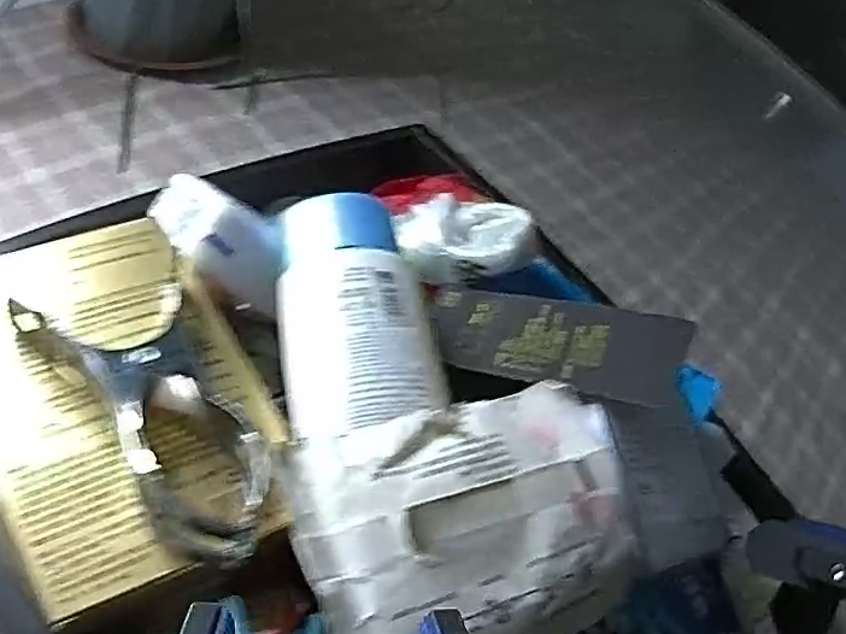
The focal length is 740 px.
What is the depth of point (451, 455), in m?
0.192
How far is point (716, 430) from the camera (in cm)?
32.1
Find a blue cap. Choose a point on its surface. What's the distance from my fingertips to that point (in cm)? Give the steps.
Where the fingertips would meet: at (323, 619), depth ≈ 13.1 cm
Blue cap: at (351, 219), depth ≈ 24.1 cm
Forward = object depth − fingertip depth = 24.1 − 13.1 = 11.0 cm
Right of the fingertips ≈ 0.9 cm
Down from the fingertips ≈ -10.4 cm
Straight-line distance = √(forward² + right² + down²) = √(11.0² + 0.9² + (-10.4)²) = 15.2 cm
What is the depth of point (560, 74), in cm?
63.3
